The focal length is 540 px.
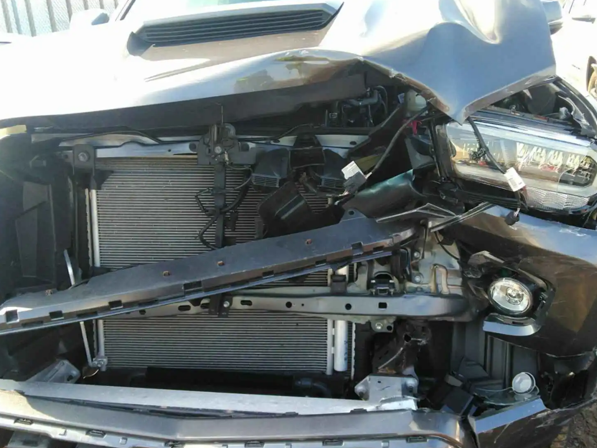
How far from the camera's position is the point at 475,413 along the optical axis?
182 cm

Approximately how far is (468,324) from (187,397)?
3.47 feet

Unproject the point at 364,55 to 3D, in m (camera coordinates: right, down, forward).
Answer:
(0.19, -0.49, 1.57)

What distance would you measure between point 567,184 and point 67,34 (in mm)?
2130

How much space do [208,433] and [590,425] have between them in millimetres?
1791

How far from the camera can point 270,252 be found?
5.88 feet

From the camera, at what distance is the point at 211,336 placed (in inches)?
85.7

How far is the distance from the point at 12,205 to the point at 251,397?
1.11 m

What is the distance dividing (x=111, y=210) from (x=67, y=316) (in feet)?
1.53

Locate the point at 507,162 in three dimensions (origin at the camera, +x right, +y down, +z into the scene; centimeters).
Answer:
(65, -19, 167)

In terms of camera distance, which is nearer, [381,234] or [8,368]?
[381,234]

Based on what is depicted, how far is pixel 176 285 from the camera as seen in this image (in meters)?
1.78

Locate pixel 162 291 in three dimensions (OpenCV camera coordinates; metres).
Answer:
(-0.44, 0.22, 1.79)

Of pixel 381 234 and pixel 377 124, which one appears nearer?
pixel 381 234

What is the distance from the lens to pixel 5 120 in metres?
1.76

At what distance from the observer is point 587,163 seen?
5.53 feet

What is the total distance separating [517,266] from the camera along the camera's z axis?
5.40ft

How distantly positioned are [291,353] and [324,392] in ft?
0.64

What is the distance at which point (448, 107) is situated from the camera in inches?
59.2

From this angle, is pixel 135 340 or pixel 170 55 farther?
pixel 135 340

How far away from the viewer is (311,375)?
2162mm
